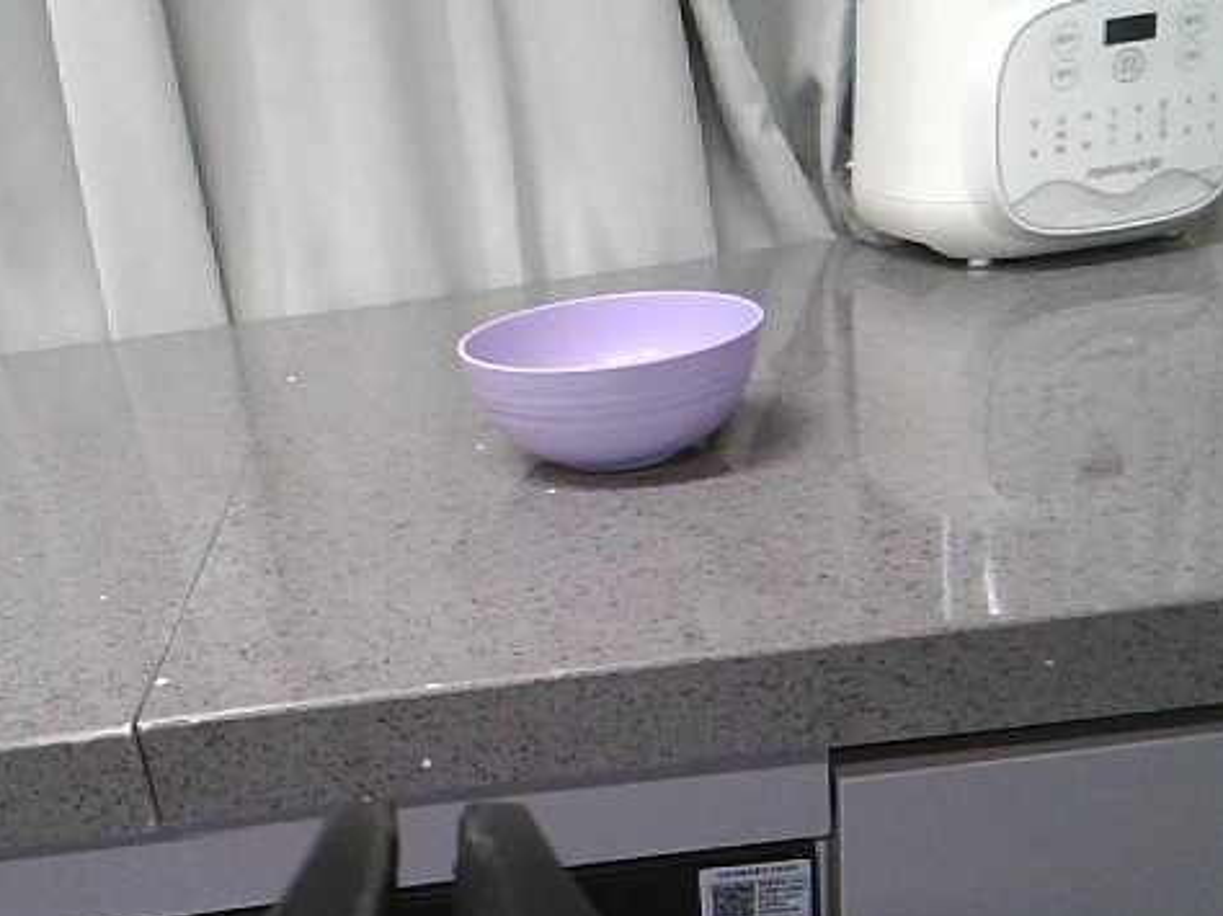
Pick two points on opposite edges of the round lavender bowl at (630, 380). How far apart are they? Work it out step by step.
True size ≈ 11.4 cm
Edges: (481, 397), (753, 367)
Apparent size = √((753 - 481)² + (397 - 367)²) = 274 px
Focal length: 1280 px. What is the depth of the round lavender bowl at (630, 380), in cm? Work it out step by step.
Depth = focal length × true size / apparent size = 1280 × 11.4 / 274 = 53.3 cm
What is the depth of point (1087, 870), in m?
0.448
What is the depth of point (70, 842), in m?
0.442
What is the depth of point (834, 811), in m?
0.447
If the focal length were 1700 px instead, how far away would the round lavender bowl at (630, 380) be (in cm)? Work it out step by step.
Depth = focal length × true size / apparent size = 1700 × 11.4 / 274 = 70.7 cm
